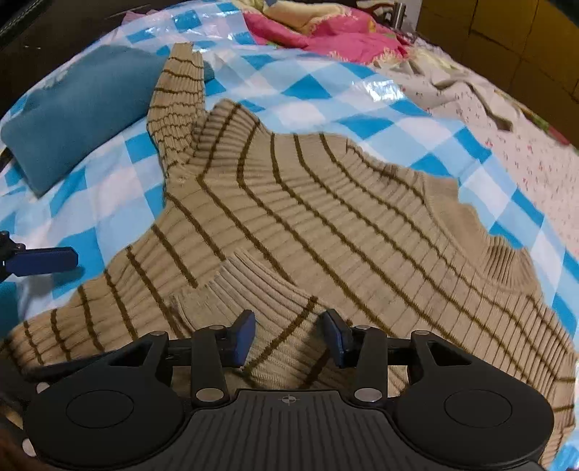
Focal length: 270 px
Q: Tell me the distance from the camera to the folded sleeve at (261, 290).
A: Depth: 6.4 inches.
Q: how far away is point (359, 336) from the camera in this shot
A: Somewhere near 3.8 inches.
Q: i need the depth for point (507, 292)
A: Point (507, 292) sits about 7.0 inches away.
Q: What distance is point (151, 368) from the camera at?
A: I'd say 2.5 inches.
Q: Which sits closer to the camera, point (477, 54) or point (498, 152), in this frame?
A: Point (498, 152) is closer.
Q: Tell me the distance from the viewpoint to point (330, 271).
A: Point (330, 271) sits about 7.1 inches away.
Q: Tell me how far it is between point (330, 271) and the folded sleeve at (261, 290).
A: Best guess: 1.9 inches.
